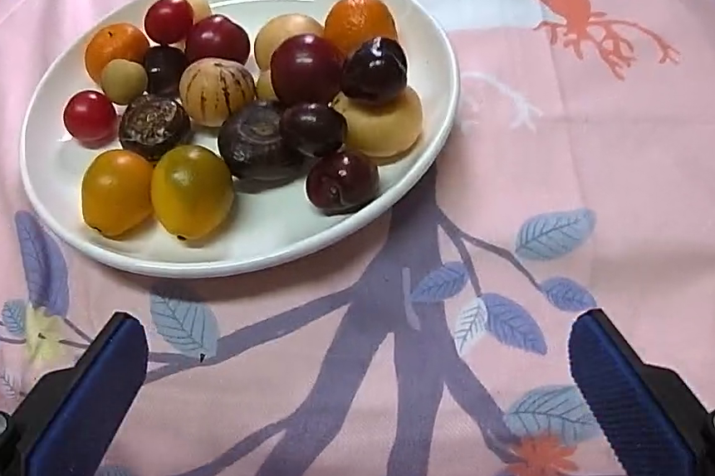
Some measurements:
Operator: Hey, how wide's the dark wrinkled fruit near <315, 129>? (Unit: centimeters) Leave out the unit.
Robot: 3.1
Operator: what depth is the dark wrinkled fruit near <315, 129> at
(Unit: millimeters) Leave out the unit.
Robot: 227
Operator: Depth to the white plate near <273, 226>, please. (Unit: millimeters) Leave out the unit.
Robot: 237
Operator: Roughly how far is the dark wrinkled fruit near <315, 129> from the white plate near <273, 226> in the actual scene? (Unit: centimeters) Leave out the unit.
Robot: 5.0
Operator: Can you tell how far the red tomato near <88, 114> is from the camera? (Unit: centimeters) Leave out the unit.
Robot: 26.2
